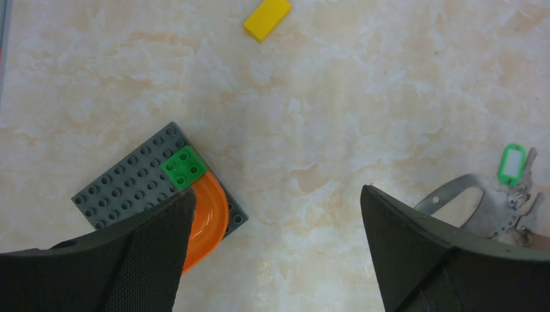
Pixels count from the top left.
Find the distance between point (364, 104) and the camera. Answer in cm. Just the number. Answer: 30.6
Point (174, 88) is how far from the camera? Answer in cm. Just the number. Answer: 29.5
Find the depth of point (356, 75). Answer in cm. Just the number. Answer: 30.7
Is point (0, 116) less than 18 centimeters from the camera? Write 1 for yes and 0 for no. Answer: 0
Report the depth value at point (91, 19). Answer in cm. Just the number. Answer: 29.1
